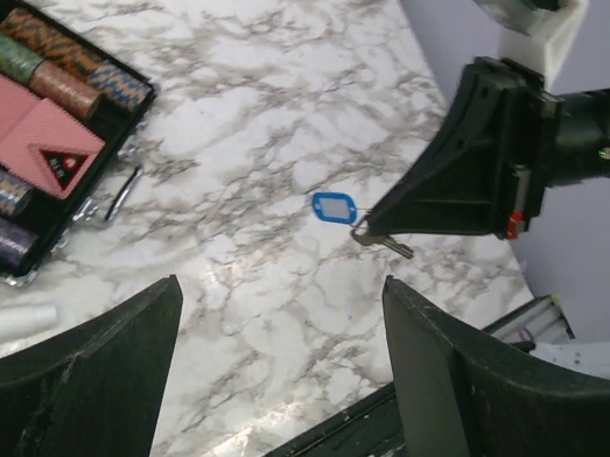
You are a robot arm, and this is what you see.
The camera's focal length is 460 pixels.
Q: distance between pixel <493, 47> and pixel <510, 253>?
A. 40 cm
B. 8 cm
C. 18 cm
A. 40 cm
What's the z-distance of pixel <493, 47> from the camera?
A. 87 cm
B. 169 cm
A. 87 cm
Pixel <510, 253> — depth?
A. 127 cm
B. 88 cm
B. 88 cm
